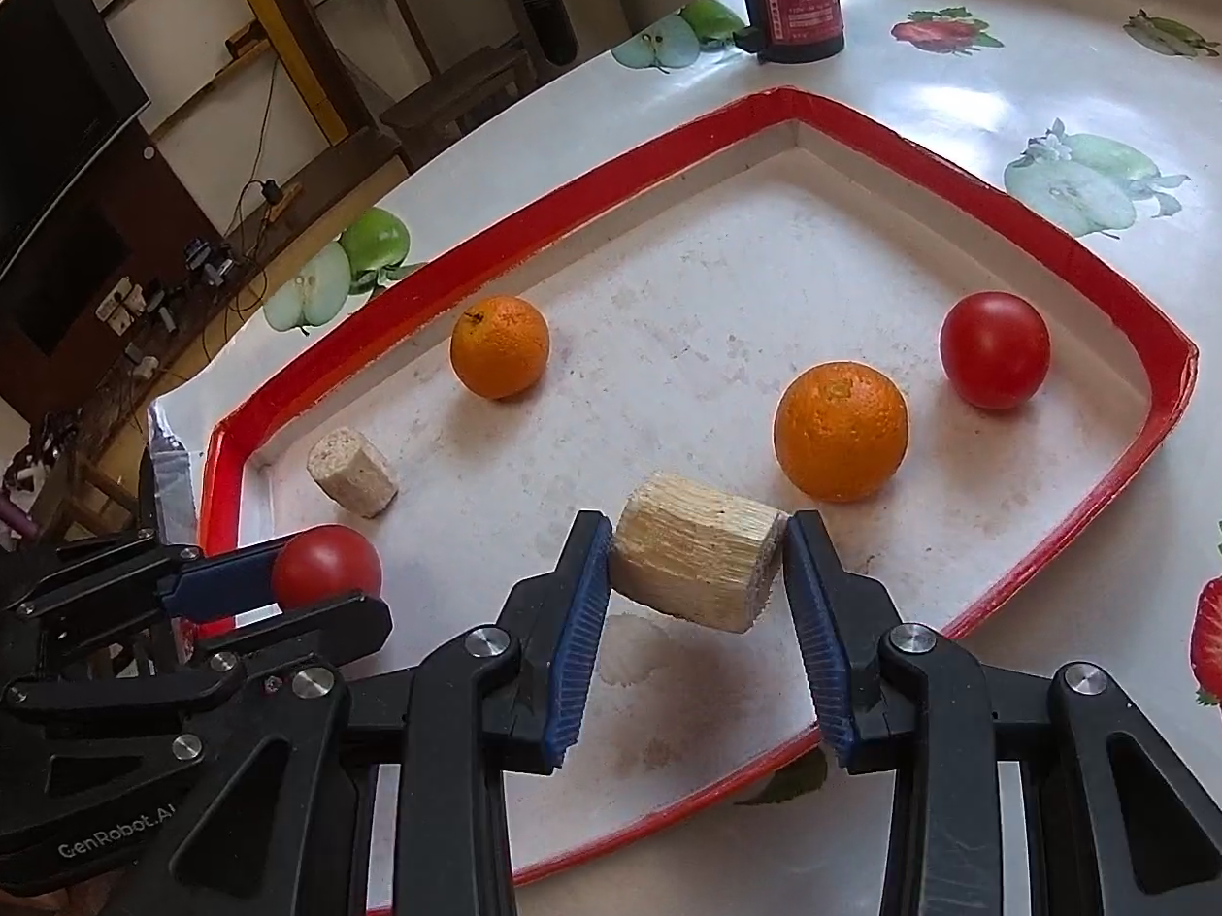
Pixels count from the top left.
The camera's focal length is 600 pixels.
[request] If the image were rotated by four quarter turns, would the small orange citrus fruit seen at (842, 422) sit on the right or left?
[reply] right
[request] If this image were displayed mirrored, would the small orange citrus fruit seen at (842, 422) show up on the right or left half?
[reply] left
